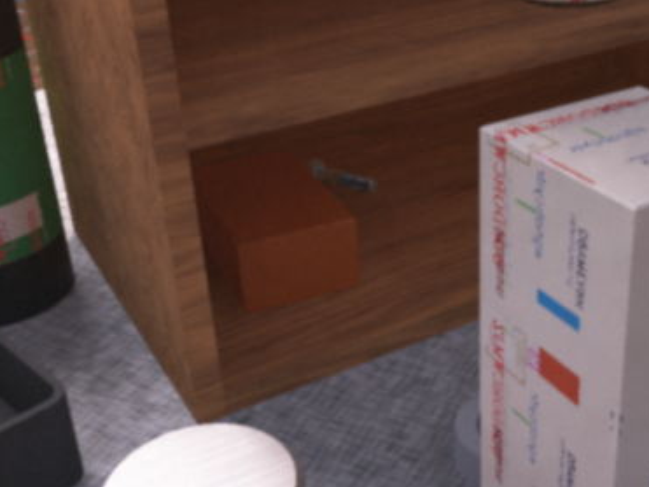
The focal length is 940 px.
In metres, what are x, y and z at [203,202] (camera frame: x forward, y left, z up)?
(0.584, 0.074, 0.026)

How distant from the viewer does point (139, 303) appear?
20.77 inches

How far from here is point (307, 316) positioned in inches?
20.72

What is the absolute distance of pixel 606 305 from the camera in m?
0.259

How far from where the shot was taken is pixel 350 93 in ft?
1.432

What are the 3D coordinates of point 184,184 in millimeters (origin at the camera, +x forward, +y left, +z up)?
(416, 61, 26)

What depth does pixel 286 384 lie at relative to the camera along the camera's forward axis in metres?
0.488

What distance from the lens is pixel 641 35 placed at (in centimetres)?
50.7

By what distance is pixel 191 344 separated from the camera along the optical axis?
0.451m

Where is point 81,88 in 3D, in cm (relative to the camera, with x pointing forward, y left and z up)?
(51.0, 13.0, 8.3)

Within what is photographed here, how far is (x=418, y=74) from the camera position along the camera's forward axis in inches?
17.71

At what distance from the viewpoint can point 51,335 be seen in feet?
1.829
